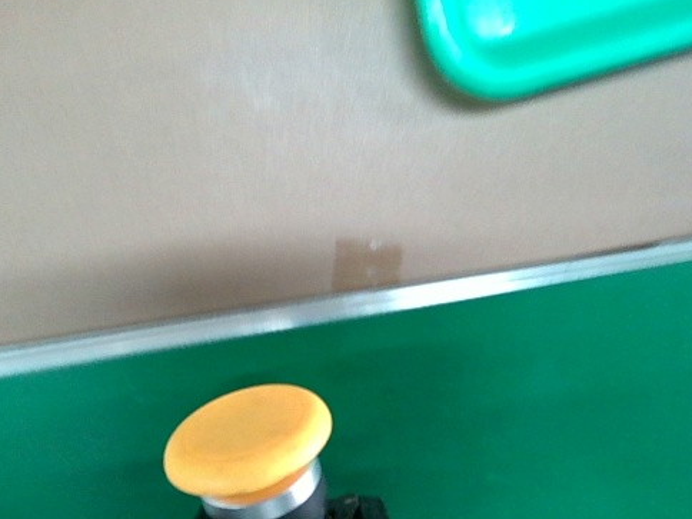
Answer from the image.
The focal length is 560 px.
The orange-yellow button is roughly 4.0 centimetres across.
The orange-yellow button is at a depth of 12.7 centimetres.
